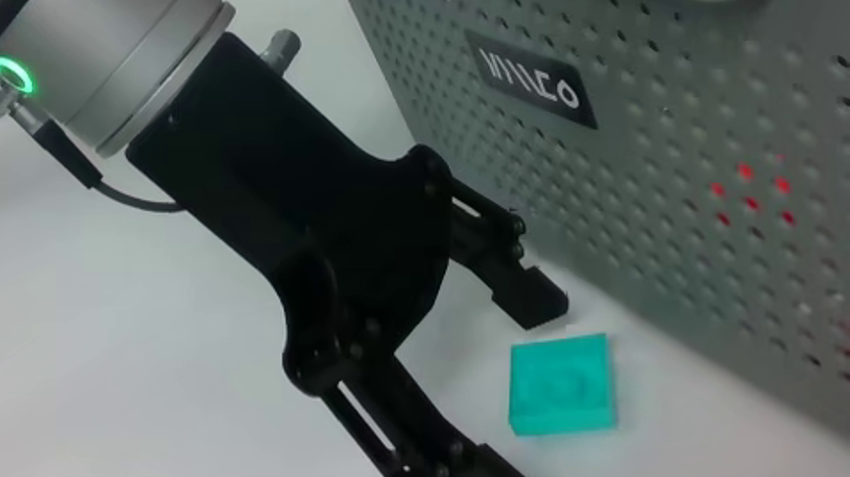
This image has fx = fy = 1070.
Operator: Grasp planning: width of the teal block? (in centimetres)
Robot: 3.2 cm.
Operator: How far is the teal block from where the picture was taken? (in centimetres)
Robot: 34.0 cm.
